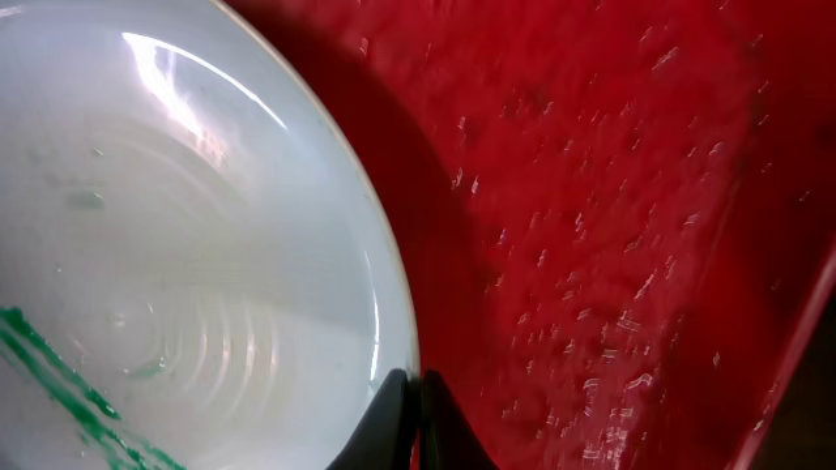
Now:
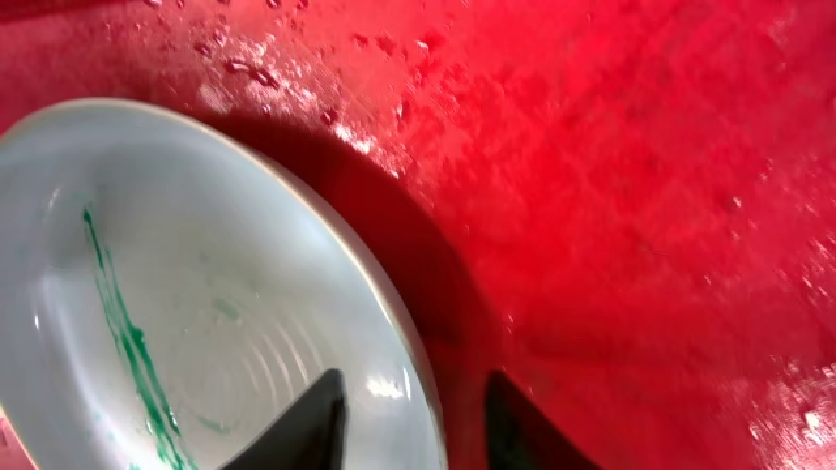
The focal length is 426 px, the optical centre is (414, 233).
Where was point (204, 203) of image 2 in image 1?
out of view
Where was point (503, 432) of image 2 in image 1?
on the gripper
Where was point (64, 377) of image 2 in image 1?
out of view
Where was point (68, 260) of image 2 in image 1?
out of view
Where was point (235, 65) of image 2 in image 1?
out of view
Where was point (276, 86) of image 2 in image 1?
out of view
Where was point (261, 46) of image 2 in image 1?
out of view
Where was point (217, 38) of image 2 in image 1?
out of view
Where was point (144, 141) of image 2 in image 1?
out of view
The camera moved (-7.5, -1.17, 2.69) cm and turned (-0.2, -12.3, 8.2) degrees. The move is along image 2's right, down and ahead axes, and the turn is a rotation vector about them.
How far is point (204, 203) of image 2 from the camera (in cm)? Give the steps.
In image 1: out of view, so can't triangulate
Depth by eye ≈ 12.1 cm
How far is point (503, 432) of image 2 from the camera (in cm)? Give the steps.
In image 1: it moves with the camera, so can't triangulate
Depth by eye ≈ 7.4 cm
